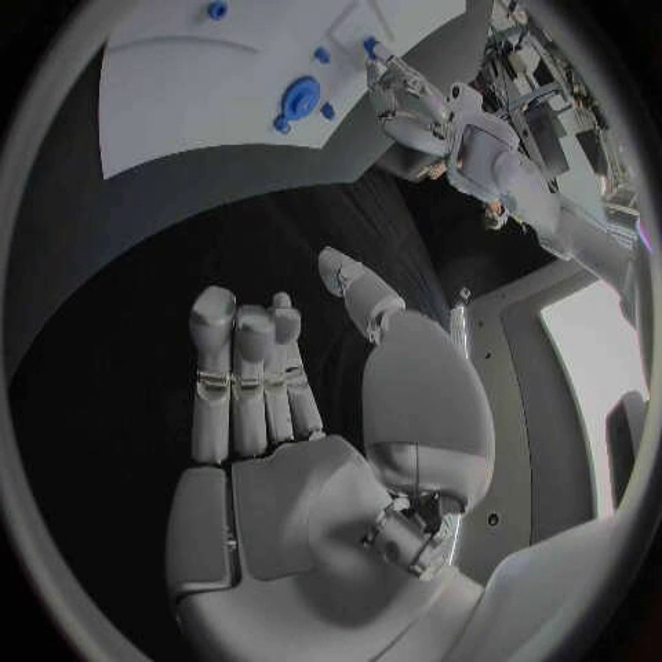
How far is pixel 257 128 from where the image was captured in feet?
0.628

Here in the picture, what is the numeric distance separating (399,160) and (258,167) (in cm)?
145.0

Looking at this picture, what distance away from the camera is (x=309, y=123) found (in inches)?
9.78

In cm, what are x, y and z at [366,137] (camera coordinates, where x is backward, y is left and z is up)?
(-42.0, -11.6, 44.5)

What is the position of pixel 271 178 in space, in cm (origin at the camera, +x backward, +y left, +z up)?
(-33.5, 11.6, 25.6)

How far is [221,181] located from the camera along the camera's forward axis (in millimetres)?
234

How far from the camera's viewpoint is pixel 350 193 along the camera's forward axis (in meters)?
1.415

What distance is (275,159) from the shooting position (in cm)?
28.6

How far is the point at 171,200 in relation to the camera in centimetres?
18.1

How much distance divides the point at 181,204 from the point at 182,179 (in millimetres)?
42

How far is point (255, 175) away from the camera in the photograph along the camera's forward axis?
0.954ft

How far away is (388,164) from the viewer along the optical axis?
1.228 meters

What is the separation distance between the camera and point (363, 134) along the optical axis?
0.395 metres

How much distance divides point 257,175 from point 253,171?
2.0 cm

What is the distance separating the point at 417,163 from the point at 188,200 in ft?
5.481

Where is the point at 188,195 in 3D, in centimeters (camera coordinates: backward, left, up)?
(-20.0, 20.2, 15.8)
